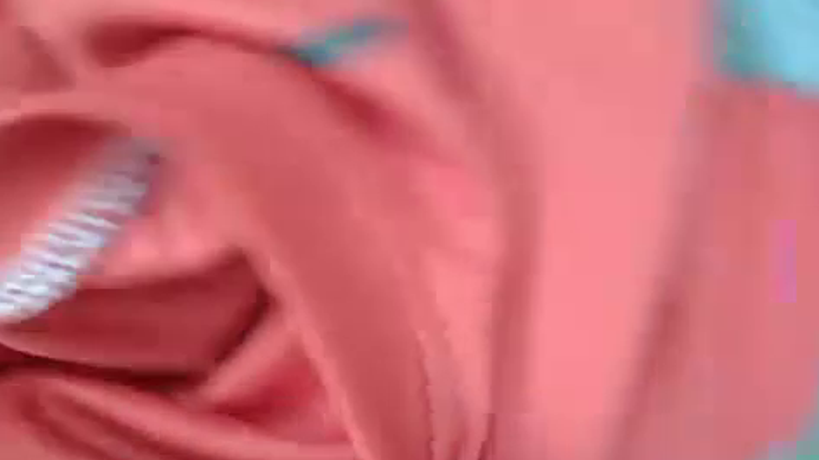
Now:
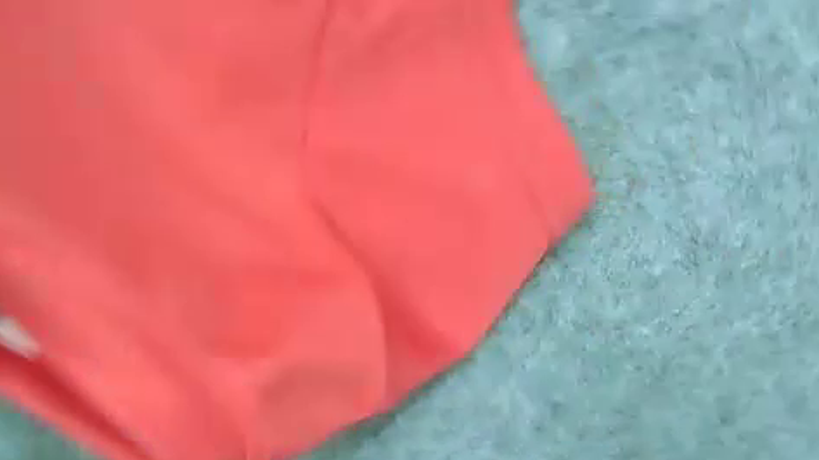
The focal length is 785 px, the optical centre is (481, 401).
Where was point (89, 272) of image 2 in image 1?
out of view
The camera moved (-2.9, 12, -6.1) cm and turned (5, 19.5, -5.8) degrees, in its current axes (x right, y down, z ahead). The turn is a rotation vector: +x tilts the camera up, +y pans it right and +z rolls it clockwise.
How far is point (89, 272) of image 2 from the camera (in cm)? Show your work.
Same point in image 1: out of view, so can't triangulate
Depth: about 23.0 cm
